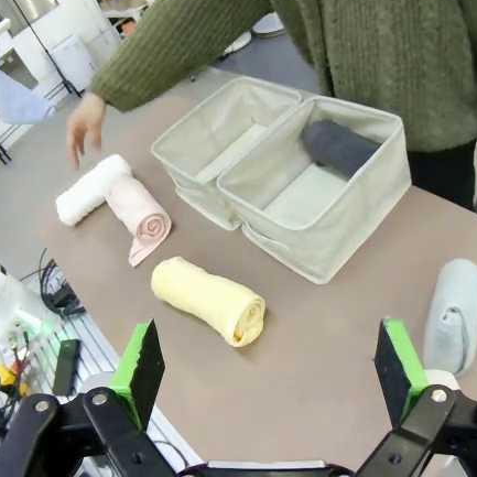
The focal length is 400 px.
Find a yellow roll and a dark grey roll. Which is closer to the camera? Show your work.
Yellow roll: pixel (234, 311), depth: about 57.4 cm
Dark grey roll: pixel (334, 147), depth: about 72.3 cm
Compare the depths: 57.4 < 72.3
Closer: yellow roll
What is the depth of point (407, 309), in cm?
57.8
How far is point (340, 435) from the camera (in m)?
0.495
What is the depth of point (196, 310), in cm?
62.6
